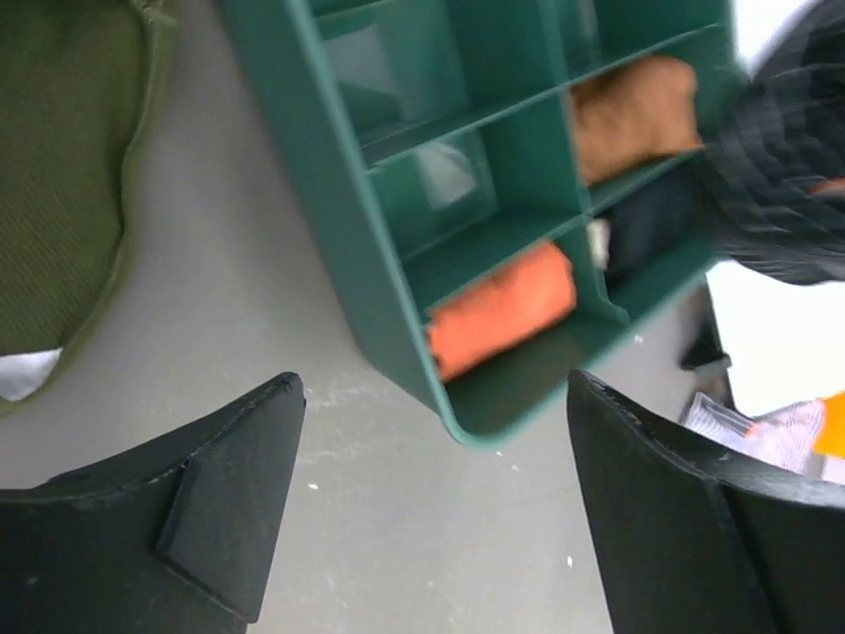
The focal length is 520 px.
Direction to move the gripper sideways, away from the orange cloth at column 526, row 296: left.
The move from the orange cloth at column 526, row 296 to the green divided tray at column 417, row 115 in camera left/right, up/down and forward/back is 51 millimeters to the left, 91 millimeters up and 16 millimeters forward.
